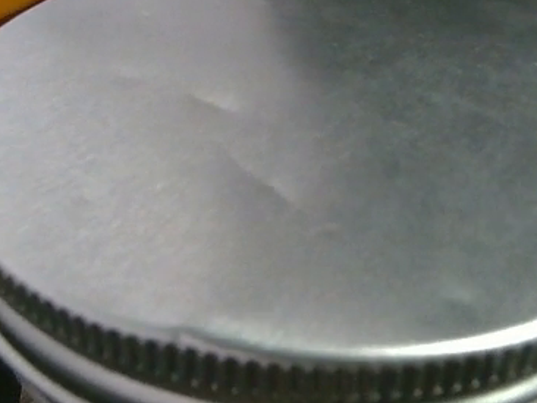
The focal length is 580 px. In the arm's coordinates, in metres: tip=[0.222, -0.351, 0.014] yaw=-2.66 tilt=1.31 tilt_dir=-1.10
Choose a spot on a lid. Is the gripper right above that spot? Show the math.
Lid: at (305, 154)
Where the gripper would land: (284, 353)
Error right in the picture ≈ 0.000 m
Error up in the picture ≈ -0.007 m, ignoring height (the point only appears above the landing spot because of the viewpoint)
Picture right, in the arm's axes = (cos(yaw), sin(yaw)) = (cos(-2.66), sin(-2.66)) = (-0.886, -0.463)
Picture up, in the arm's axes = (-sin(yaw), cos(yaw)) = (0.463, -0.886)
Move = error right × picture right + error up × picture up = 0.000 × (-0.886, -0.463) + (-0.007) × (0.463, -0.886) = (-0.003, 0.006) m
New position = tip + move = (0.222, -0.351) + (-0.003, 0.006) = (0.219, -0.345) m
Distance to move = √((-0.003)² + 0.006²) = 0.007 m
Lined up (within 0.02 m)? 0.007 < 0.02, so yes
